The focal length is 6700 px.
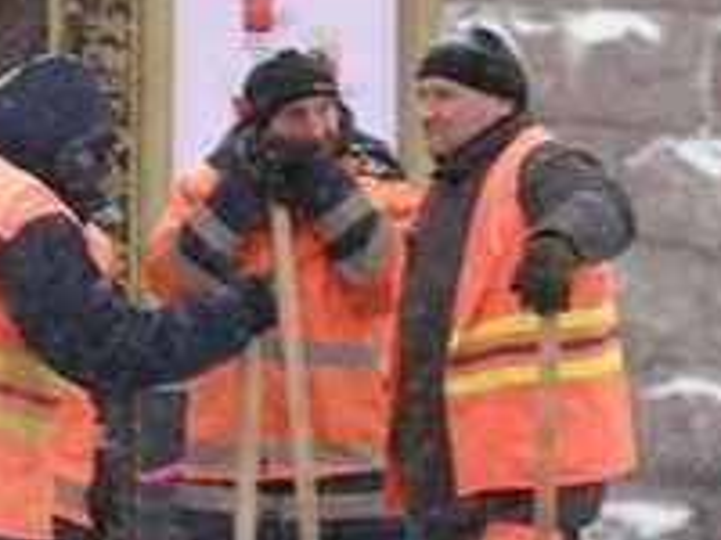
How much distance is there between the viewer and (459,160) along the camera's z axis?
11768 millimetres

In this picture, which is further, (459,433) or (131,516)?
(131,516)

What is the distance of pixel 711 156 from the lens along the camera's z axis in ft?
83.2

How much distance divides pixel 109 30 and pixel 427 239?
3.26m

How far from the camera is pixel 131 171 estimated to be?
14861mm

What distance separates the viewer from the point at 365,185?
12.4m

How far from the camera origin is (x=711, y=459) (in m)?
25.0

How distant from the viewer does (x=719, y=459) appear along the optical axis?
2504 cm

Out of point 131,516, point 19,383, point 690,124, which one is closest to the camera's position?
point 19,383

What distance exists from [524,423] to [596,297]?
0.95 feet

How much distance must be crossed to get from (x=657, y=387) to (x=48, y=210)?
14.5 m

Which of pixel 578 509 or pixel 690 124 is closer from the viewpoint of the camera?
pixel 578 509

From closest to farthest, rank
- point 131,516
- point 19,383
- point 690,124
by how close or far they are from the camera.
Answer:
1. point 19,383
2. point 131,516
3. point 690,124

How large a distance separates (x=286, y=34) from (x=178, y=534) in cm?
114

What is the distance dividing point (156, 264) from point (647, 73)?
1323 centimetres

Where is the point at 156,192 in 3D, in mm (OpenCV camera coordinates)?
(-450, -171, 14823)

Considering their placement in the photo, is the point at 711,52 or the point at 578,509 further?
the point at 711,52

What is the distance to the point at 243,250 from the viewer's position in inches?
475

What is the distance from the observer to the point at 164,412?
583 inches

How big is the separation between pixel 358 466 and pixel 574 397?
84 cm

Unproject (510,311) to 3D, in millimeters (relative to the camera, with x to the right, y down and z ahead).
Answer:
(258, 72, 11573)

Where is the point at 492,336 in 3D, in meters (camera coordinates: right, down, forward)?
(0.23, 0.11, 11.55)

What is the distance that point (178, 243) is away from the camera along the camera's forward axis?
12.1m
